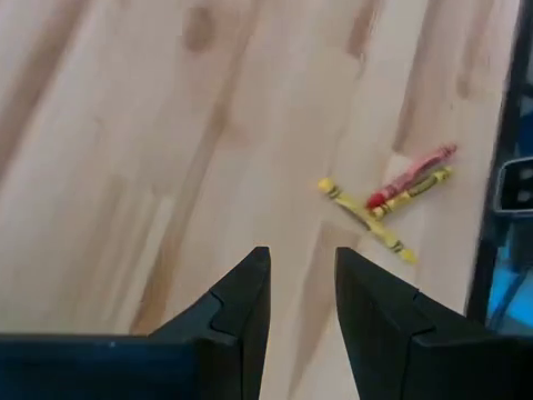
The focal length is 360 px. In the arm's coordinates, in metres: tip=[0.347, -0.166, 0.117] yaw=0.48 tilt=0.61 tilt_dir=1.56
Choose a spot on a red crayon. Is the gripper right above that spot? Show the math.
Red crayon: pixel (444, 151)
Where the gripper would land: (229, 266)
Offset right in the picture ~ 0.166 m
Offset up in the picture ~ 0.089 m
Picture right, in the arm's axes = (cos(yaw), sin(yaw)) = (cos(0.48), sin(0.48)) = (0.887, 0.462)
Picture up, in the arm's axes = (-sin(yaw), cos(yaw)) = (-0.462, 0.887)
Move = offset right * picture right + offset up * picture up = 0.166 * (0.887, 0.462) + 0.089 * (-0.462, 0.887) = (0.106, 0.156) m
Target = tip + move = (0.347, -0.166) + (0.106, 0.156) = (0.453, -0.010) m
Length of the move = sqrt(0.106**2 + 0.156**2) = 0.189 m
Lined up (within 0.02 m)? 0.189 >= 0.02, so no
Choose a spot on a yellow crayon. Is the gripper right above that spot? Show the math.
Yellow crayon: pixel (329, 188)
Where the gripper would land: (229, 266)
Offset right in the picture ~ 0.066 m
Offset up in the picture ~ 0.053 m
Picture right, in the arm's axes = (cos(yaw), sin(yaw)) = (cos(0.48), sin(0.48)) = (0.887, 0.462)
Picture up, in the arm's axes = (-sin(yaw), cos(yaw)) = (-0.462, 0.887)
Move = offset right * picture right + offset up * picture up = 0.066 * (0.887, 0.462) + 0.053 * (-0.462, 0.887) = (0.034, 0.078) m
Target = tip + move = (0.347, -0.166) + (0.034, 0.078) = (0.381, -0.088) m
Length of the move = sqrt(0.034**2 + 0.078**2) = 0.085 m
Lined up (within 0.02 m)? 0.085 >= 0.02, so no
